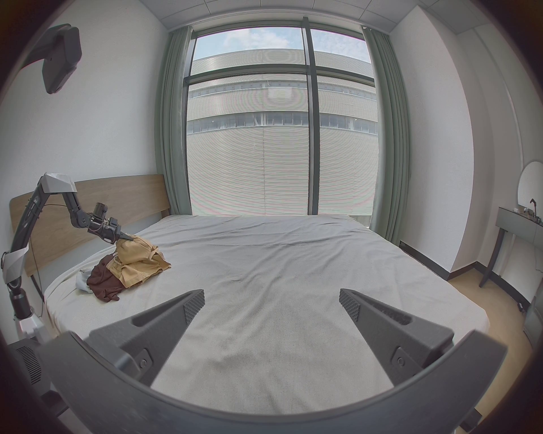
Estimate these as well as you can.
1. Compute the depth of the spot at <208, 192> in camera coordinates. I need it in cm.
156.4 centimeters
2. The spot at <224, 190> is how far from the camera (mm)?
1560 millimeters
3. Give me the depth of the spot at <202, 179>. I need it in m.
1.529 meters
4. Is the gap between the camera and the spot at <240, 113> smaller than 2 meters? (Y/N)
Y
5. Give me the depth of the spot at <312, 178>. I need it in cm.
142.4 centimeters
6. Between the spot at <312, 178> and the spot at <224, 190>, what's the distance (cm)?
94.6 centimeters
